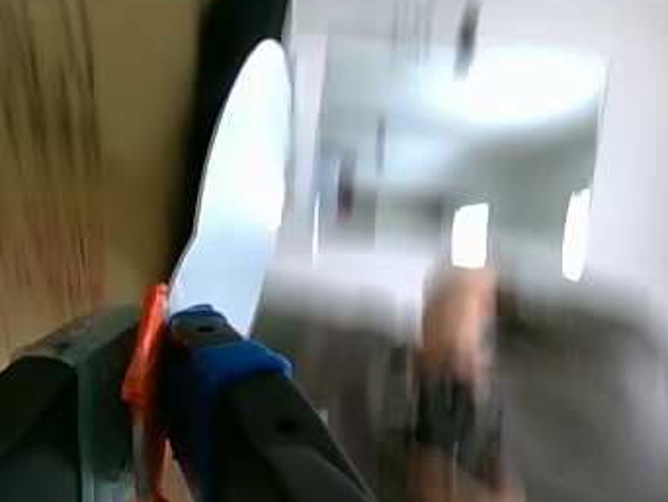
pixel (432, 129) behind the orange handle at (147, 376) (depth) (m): 2.47
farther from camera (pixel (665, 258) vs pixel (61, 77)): pixel (665, 258)
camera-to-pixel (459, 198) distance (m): 2.59
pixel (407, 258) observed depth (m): 2.58
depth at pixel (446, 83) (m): 2.56
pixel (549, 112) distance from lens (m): 2.56
